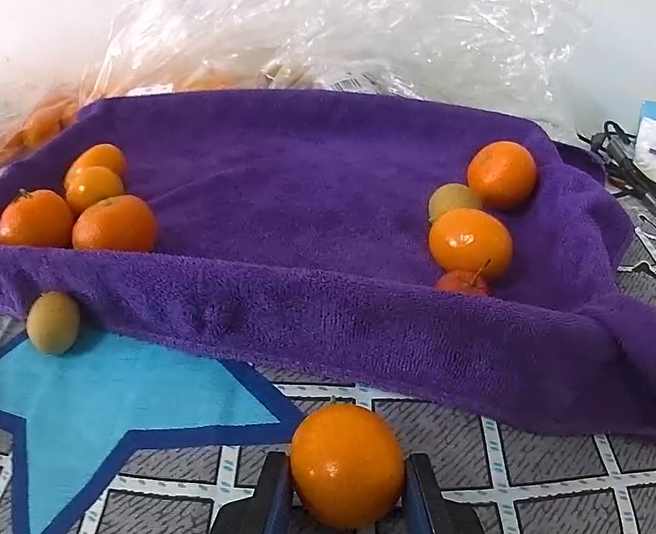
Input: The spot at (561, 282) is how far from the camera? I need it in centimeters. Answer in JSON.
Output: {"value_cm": 17.0}
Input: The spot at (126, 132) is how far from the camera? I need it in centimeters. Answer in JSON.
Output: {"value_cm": 31.0}
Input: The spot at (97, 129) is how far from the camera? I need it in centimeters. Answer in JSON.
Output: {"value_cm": 30.0}
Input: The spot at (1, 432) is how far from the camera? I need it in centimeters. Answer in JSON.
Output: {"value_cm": 13.0}
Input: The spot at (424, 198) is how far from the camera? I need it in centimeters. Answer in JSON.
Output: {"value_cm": 24.1}
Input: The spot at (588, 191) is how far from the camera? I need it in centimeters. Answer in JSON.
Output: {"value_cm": 18.9}
